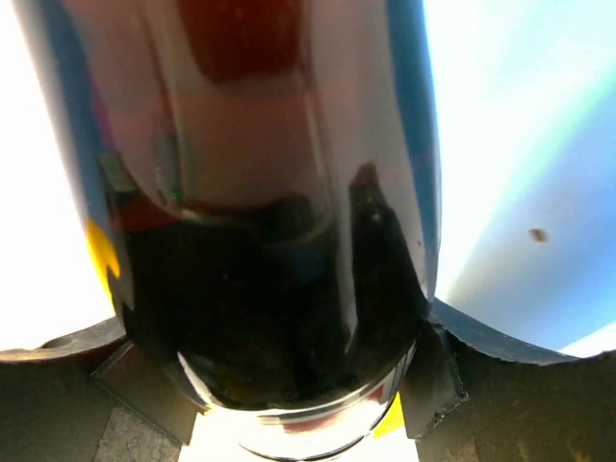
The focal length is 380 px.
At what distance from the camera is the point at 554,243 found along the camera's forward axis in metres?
0.14

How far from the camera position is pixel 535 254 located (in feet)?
0.47

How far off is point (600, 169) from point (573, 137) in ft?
0.05

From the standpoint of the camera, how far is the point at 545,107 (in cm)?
11.6

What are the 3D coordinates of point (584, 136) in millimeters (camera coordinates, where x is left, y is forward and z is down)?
(-83, 116, -29)

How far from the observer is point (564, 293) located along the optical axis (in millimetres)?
146

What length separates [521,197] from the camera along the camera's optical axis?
0.442 ft

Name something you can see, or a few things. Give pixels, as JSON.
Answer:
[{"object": "shiny blue-silver can", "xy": [279, 241]}]

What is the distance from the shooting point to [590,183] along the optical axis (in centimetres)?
12.2

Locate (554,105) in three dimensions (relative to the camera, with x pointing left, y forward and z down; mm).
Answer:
(-73, 114, -38)

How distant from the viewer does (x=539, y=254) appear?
0.468 ft

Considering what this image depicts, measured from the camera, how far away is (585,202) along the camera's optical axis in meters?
0.13
